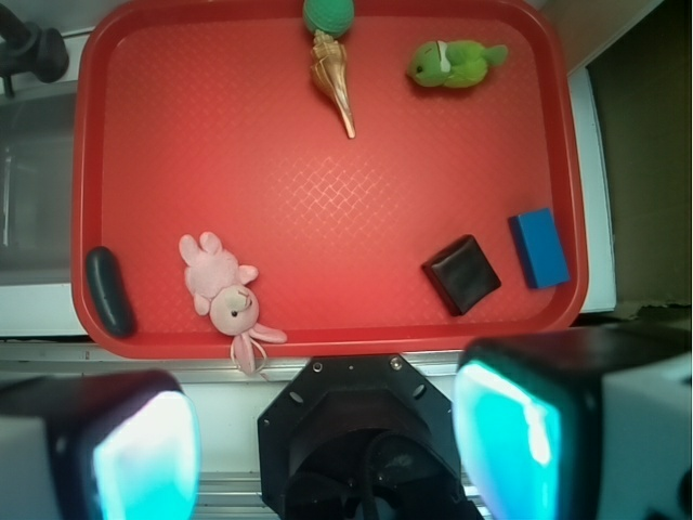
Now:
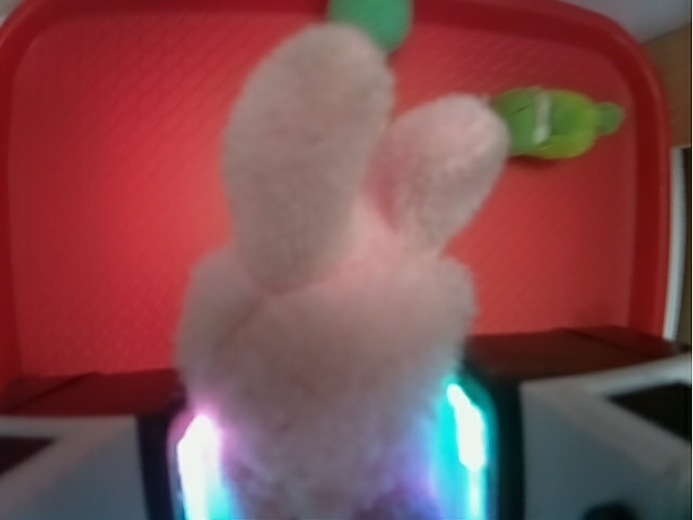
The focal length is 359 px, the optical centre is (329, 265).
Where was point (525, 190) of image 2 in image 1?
[451, 115]
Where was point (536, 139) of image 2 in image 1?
[444, 70]
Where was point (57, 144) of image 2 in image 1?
[136, 104]
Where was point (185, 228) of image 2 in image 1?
[217, 151]
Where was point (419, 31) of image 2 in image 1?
[361, 21]
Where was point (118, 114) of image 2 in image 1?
[175, 84]
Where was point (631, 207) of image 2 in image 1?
[541, 123]
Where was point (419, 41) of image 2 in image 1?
[365, 27]
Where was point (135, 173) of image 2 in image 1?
[185, 119]
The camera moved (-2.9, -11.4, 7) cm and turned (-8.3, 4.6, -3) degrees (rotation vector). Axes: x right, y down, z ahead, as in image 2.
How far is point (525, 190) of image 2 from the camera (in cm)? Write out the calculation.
In image 1: (451, 115)
Lens distortion: small
Without the rotation = (451, 115) rotated by (8.3, -4.6, 3) degrees = (437, 61)
Parallax in y = 61 - 190 = -129 px
Pixels from centre = 61 - 265 = -204 px
Depth = (focal length × move down - pixels from centre × move ahead) / parallax = (359 × (-11.4) - (-204) × 7) / (-129) = (-4092.6 - (-1428)) / (-129) = -2664.6 / (-129) = 20.7 cm
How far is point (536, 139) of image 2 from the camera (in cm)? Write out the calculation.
In image 1: (444, 70)
Lens distortion: too large to triangulate
Estimated depth ≈ 16.7 cm
